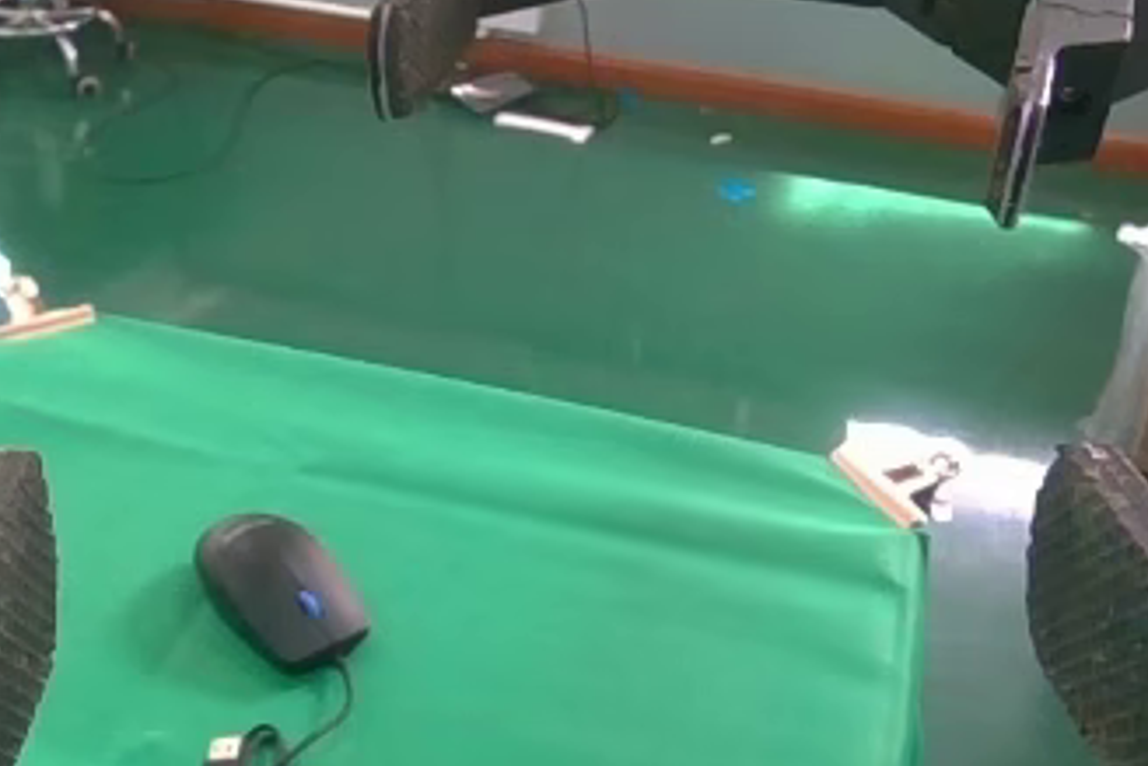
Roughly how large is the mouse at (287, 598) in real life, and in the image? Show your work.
Real size ≈ 8.7 cm
Opposite edges: (227, 518), (334, 661)
Size in pixels = √((334 − 227)² + (661 − 518)²) = 179 px
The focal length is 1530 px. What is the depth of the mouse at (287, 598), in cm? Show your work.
Distance = focal length × real size ÷ size in pixels = 1530 × 8.7 ÷ 179 = 74.4 cm
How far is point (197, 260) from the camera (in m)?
2.713
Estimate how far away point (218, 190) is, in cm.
295.3
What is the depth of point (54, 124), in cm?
321.0
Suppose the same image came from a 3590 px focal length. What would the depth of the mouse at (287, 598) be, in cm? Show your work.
Distance = focal length × real size ÷ size in pixels = 3590 × 8.7 ÷ 179 = 174.5 cm
